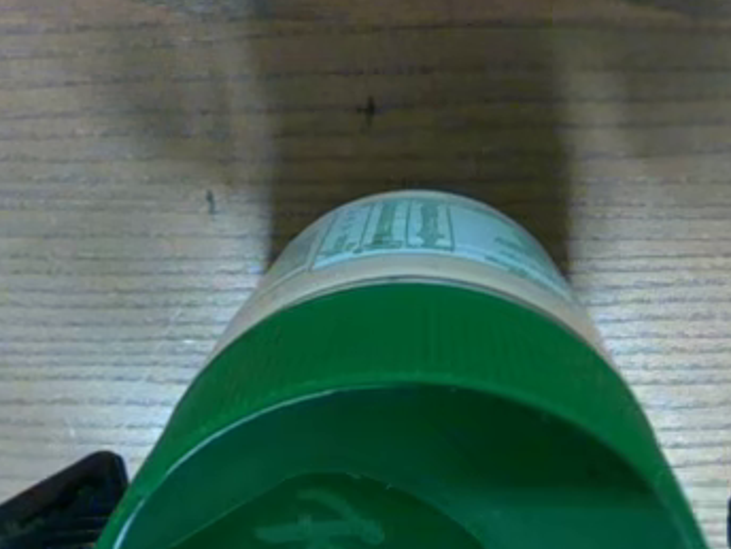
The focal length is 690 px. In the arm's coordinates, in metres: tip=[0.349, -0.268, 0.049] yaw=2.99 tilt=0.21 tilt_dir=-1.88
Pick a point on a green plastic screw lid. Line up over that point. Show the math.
Green plastic screw lid: at (404, 479)
Where the gripper would land: (419, 494)
Error right in the picture ≈ -0.002 m
Error up in the picture ≈ 0.016 m
Picture right, in the arm's axes = (cos(yaw), sin(yaw)) = (cos(2.99), sin(2.99)) = (-0.989, 0.151)
Picture up, in the arm's axes = (-sin(yaw), cos(yaw)) = (-0.151, -0.989)
Move = error right · picture right + error up · picture up = -0.002 · (-0.989, 0.151) + 0.016 · (-0.151, -0.989) = (0.000, -0.016) m
Goal = tip + move = (0.349, -0.268) + (0.000, -0.016) = (0.349, -0.284) m
Distance to move = √(0.000² + (-0.016)²) = 0.016 m
Lined up to begin with (within 0.02 m)? 0.016 < 0.02, so yes
